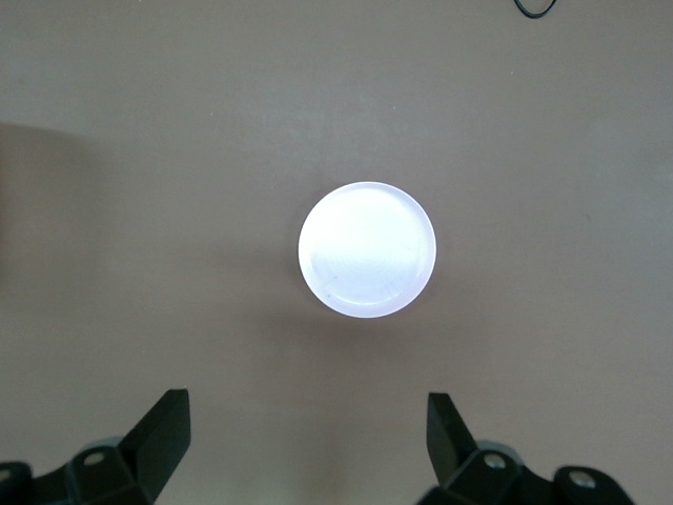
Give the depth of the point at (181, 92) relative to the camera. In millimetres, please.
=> The camera sees the point at (181, 92) at a depth of 525 millimetres.
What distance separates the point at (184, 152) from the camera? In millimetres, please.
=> The camera sees the point at (184, 152) at a depth of 538 millimetres.
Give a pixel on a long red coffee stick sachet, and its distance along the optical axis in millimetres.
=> I'd need a view that shows the long red coffee stick sachet, and this one doesn't.
